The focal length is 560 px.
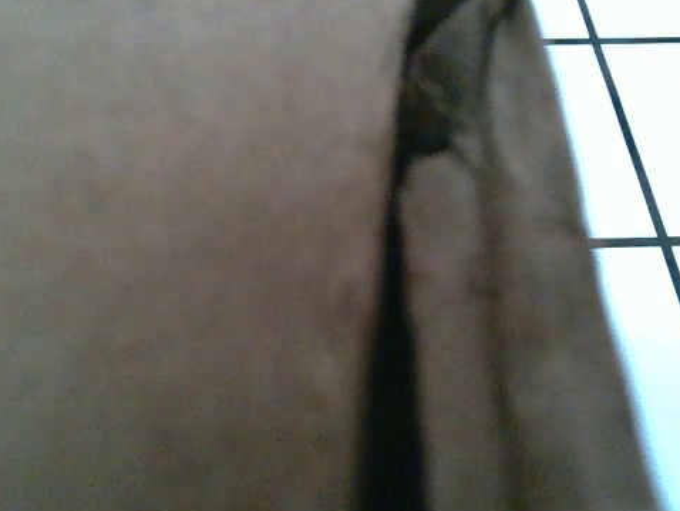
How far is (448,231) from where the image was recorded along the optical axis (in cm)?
20.4

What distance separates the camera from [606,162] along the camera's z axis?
21.5 cm

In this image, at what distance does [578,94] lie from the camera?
0.757ft

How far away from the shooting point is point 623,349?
18.0 cm

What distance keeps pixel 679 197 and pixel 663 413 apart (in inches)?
3.30

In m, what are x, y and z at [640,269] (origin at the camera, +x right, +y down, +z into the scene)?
(0.104, 0.005, 0.194)

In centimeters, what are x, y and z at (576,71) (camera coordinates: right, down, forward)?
(10.0, -7.7, 23.7)

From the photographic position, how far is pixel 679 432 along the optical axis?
0.552 feet

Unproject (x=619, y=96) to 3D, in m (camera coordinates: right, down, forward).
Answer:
(0.115, -0.065, 0.231)

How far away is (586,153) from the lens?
0.217m

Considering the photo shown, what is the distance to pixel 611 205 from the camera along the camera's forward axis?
0.676ft

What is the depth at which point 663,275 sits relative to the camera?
0.193 metres

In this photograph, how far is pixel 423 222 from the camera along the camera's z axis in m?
0.207
